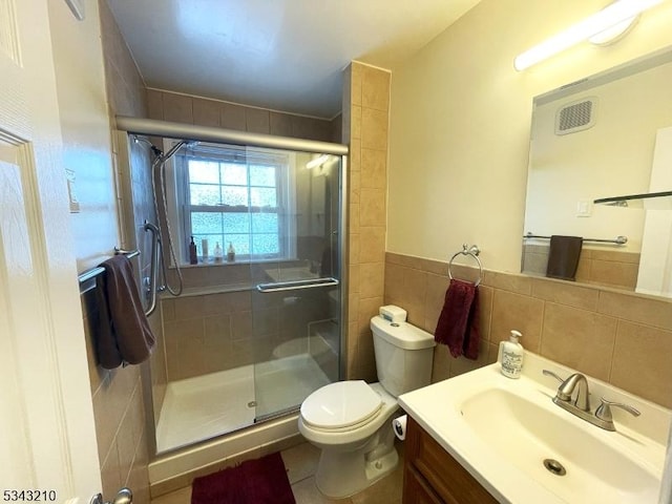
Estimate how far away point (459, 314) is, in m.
1.290
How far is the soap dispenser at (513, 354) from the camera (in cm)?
107.2
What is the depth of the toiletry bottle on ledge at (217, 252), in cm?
239.8
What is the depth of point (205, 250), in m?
2.365
